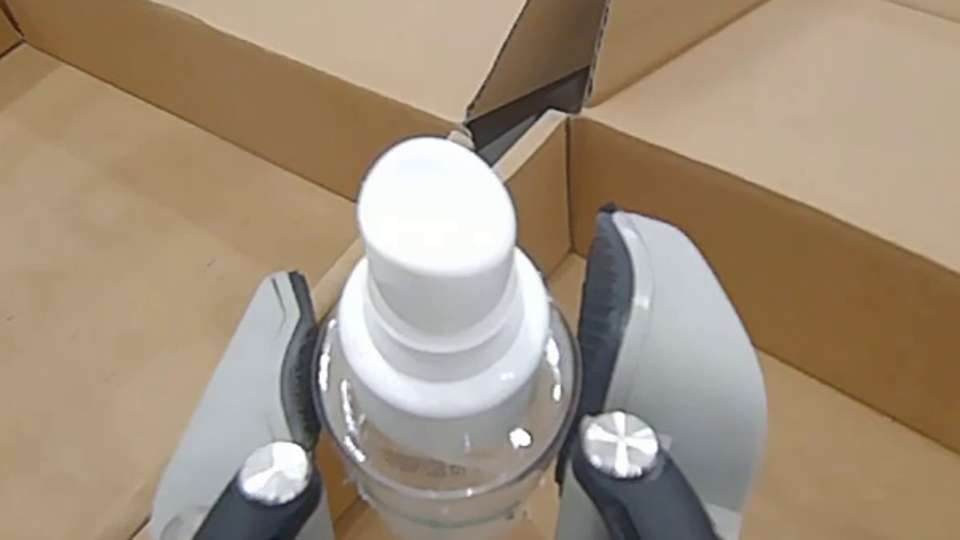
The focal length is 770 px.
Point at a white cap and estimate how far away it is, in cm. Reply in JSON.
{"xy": [446, 310], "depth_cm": 8.5}
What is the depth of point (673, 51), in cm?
26.8
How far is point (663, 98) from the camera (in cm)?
24.7
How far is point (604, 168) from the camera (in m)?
0.24
